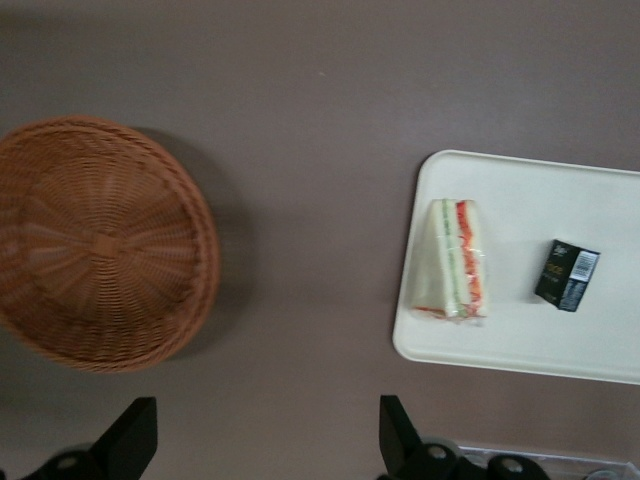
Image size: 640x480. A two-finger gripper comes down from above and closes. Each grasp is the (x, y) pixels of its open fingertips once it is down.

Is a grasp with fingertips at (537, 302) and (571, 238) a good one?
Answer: Yes

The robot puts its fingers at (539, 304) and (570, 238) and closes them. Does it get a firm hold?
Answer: Yes

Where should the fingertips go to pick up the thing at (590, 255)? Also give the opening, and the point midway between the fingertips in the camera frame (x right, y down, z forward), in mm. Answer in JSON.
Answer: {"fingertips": [[548, 308], [571, 236]], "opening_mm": 89, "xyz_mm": [281, 33, 456]}

